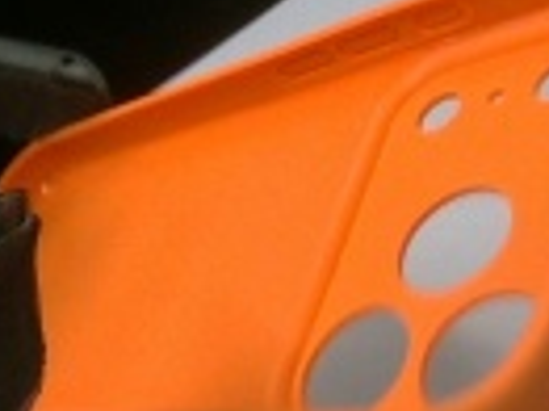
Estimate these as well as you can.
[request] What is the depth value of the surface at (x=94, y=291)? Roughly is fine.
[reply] Roughly 0.18 m.
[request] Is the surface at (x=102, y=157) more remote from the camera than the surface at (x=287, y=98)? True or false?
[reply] true
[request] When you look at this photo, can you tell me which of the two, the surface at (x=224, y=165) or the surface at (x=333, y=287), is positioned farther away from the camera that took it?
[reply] The surface at (x=224, y=165) is the more distant one.
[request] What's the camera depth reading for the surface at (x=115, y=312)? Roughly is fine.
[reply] It's roughly 0.17 m from the lens.
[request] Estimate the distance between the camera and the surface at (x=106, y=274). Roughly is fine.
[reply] That's 0.18 m.
